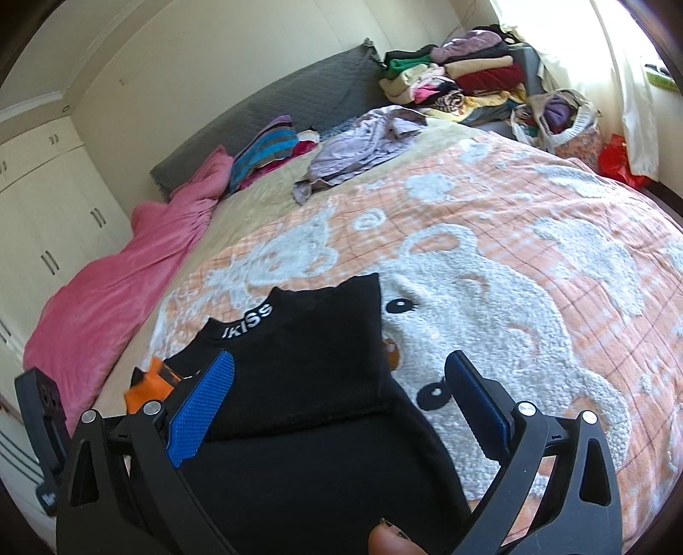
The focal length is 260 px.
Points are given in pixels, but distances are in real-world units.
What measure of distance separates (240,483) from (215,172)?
1.803 m

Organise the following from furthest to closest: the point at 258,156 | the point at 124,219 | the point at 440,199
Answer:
the point at 124,219 → the point at 258,156 → the point at 440,199

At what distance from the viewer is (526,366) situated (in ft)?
0.513

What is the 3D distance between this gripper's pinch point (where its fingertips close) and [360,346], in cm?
11.9

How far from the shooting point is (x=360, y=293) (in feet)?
0.966

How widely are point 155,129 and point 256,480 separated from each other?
2757 mm

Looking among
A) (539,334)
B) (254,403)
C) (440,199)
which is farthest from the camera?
(440,199)

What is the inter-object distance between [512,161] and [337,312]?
17.32 inches

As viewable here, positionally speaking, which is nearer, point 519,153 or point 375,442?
point 375,442

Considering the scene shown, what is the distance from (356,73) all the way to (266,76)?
0.757 metres

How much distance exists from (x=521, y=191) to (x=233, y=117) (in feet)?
6.889

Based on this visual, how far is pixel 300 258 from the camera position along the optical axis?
46.3 centimetres

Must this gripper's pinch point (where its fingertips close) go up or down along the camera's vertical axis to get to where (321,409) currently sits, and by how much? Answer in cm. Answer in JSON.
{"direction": "down", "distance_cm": 7.7}

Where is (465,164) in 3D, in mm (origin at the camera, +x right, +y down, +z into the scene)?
(263, -241, 463)

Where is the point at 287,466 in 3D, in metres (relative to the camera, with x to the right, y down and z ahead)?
(-0.044, 0.157, 0.177)

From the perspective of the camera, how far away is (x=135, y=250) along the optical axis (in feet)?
2.576

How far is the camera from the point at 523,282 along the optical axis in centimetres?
21.2

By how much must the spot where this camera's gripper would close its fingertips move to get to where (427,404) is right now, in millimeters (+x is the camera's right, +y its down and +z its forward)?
(68, 61, 51)

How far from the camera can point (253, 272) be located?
0.506 m

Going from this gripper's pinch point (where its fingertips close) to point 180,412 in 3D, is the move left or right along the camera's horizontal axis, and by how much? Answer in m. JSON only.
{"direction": "left", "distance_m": 0.051}

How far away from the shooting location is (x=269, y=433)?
209 millimetres

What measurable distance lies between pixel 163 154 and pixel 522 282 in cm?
273.4

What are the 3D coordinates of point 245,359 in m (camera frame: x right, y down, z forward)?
(-0.119, 0.100, 0.306)

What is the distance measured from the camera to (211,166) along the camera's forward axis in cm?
158.4

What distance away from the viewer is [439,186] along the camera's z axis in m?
0.438

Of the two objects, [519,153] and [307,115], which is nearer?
[519,153]

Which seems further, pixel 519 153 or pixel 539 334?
pixel 519 153
